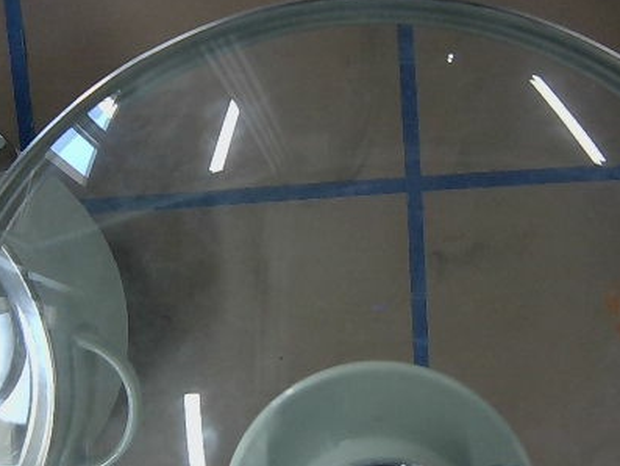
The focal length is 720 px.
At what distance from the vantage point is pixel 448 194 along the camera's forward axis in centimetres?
44.7

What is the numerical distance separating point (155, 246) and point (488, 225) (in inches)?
8.07

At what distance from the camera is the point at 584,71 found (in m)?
0.189

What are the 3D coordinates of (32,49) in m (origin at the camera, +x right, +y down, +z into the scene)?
(-0.173, -0.114, 0.454)

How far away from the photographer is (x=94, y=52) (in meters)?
0.453

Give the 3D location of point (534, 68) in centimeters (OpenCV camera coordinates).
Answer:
(6.2, -4.5, 19.8)

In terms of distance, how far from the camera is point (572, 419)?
1.528 ft

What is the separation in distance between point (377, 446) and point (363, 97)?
0.301 meters

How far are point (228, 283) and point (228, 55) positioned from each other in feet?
0.912

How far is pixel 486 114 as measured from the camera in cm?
43.3

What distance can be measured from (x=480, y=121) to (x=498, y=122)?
0.011 meters

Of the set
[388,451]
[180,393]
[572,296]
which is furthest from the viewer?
[572,296]

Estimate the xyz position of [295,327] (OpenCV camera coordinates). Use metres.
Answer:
(-0.009, 0.061, 0.463)

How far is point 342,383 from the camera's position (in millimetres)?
165

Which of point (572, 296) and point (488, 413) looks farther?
point (572, 296)

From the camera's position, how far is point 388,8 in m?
0.188

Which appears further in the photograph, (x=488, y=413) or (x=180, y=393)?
(x=180, y=393)

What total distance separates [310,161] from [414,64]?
0.099 m

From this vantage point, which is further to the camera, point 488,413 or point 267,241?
point 267,241

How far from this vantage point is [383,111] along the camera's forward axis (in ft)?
1.408

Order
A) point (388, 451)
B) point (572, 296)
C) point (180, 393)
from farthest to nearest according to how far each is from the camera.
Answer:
point (572, 296)
point (180, 393)
point (388, 451)

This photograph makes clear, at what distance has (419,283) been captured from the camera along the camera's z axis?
0.462 m

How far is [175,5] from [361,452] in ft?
1.187
